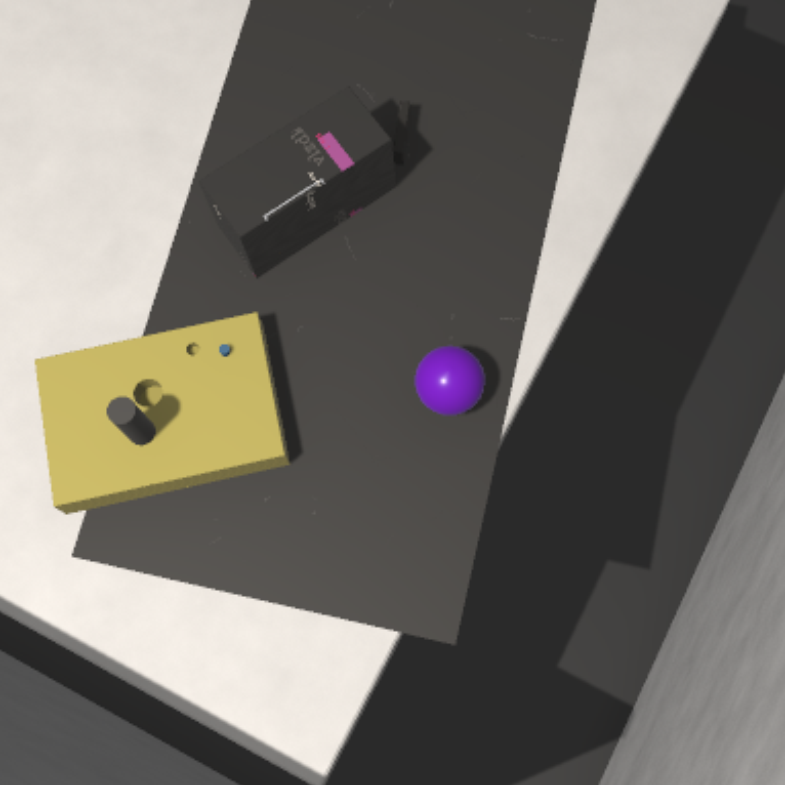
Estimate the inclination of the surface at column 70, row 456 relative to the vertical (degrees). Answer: 90
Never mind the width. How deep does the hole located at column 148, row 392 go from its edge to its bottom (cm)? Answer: 2.1
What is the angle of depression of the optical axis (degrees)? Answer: 73
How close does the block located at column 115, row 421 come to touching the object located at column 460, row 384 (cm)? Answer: 11.4
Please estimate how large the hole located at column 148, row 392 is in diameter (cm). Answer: 2.4
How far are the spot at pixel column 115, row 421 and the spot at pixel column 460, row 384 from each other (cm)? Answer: 26.4
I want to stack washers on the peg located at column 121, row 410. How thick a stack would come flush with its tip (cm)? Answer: 6.4
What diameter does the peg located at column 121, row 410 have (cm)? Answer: 2.2
